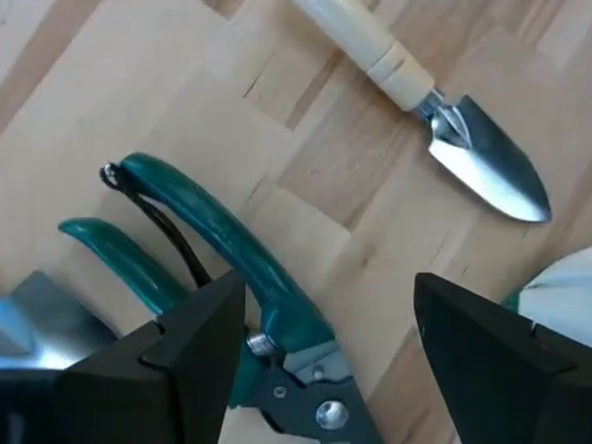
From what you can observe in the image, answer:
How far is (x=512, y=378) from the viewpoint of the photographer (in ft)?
0.216

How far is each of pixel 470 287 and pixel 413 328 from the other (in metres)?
0.031

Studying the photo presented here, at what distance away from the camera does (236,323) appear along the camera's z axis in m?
0.091

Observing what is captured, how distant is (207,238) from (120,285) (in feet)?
0.138

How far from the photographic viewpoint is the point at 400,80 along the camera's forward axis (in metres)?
0.158

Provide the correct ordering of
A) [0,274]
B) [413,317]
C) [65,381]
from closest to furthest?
[65,381]
[0,274]
[413,317]

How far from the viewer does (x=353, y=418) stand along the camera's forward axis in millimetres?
150

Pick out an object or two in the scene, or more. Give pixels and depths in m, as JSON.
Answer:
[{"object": "light wooden handle", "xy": [386, 62], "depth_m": 0.157}]

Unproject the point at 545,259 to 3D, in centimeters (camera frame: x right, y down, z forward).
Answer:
(11.1, 1.7, 17.7)

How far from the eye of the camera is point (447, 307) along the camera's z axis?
0.086 metres

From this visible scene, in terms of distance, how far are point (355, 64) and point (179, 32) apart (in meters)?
0.070

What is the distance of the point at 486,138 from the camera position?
0.168 metres

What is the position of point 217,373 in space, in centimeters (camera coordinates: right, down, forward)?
(-1.6, 3.0, 7.9)

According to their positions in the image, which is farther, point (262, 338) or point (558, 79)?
point (558, 79)

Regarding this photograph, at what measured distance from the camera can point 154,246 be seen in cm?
15.0

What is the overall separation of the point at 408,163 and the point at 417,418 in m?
0.107

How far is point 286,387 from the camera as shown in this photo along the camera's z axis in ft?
0.476
